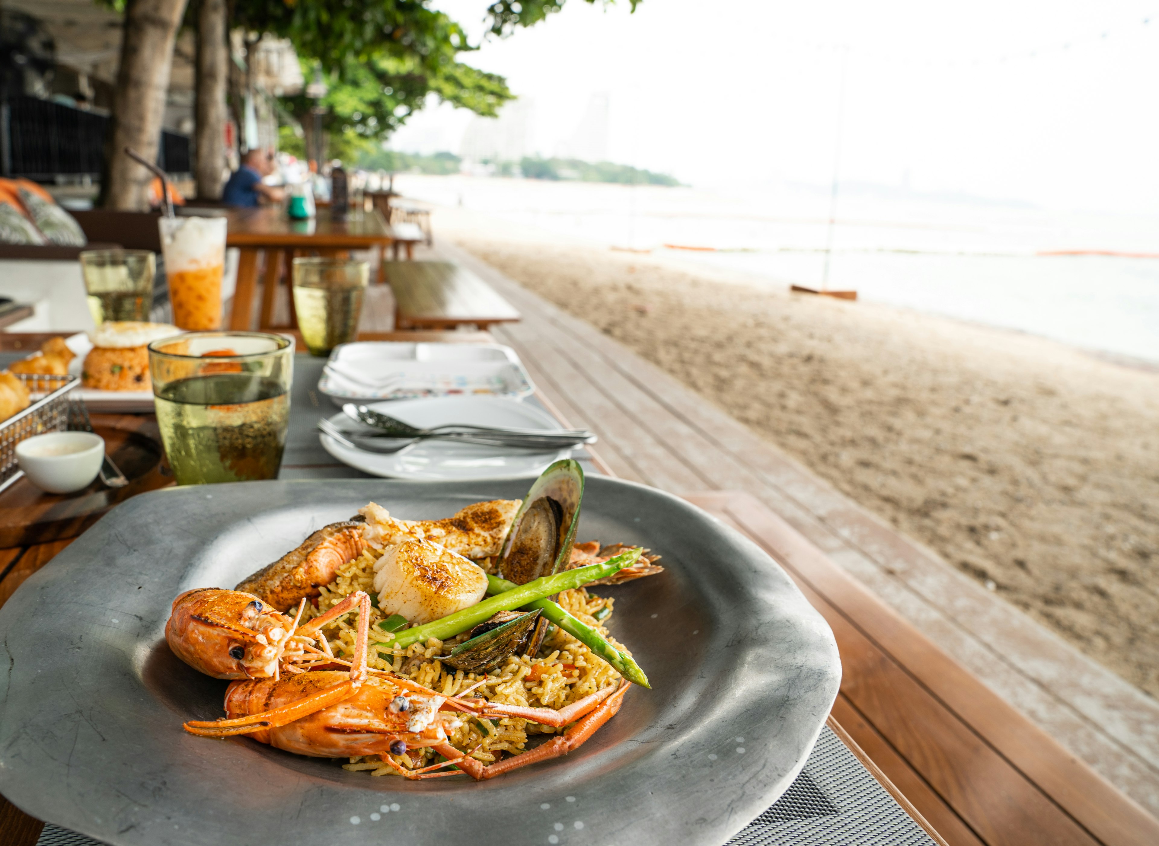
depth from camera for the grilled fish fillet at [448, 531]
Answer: The z-distance from the camera to the grilled fish fillet at [448, 531] is 17.1 in.
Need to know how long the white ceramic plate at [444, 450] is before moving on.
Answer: At its longest, the white ceramic plate at [444, 450] measures roughly 5.8 in.
